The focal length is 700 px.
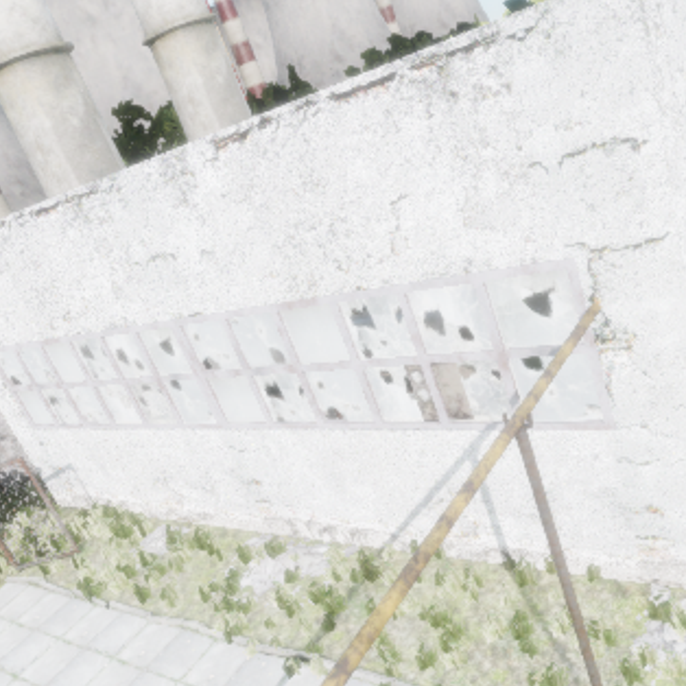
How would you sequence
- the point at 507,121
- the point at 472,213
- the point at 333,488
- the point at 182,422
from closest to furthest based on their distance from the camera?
the point at 507,121, the point at 472,213, the point at 333,488, the point at 182,422

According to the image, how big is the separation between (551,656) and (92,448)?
41.7 feet

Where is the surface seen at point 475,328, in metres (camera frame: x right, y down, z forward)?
(3.12, -0.30, 16.34)

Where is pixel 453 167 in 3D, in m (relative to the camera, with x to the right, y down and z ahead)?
(1.39, -2.18, 8.82)

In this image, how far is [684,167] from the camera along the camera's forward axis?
8.05 metres

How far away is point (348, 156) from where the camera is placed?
9.61 m

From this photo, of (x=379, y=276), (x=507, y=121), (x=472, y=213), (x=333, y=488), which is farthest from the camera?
(x=333, y=488)

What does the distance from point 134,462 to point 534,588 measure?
1031 centimetres

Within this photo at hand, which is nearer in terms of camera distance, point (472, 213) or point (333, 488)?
point (472, 213)

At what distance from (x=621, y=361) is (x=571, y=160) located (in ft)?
8.53

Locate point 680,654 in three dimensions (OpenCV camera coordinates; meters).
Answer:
(4.18, 3.86, 8.34)

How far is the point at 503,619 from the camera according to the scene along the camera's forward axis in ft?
33.2

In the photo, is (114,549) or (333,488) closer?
(333,488)

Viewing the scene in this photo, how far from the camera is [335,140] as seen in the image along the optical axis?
962 centimetres

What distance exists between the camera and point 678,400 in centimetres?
854

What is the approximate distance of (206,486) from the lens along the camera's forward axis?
15.8 m

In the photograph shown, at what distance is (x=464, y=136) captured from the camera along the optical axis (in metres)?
8.56

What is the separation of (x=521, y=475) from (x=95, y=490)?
1298cm

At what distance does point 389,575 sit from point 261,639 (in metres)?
2.54

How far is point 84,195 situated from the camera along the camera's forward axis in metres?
13.3

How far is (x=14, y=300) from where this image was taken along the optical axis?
16.6m

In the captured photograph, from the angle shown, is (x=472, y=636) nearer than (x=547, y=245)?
No

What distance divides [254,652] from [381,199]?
7.67 m
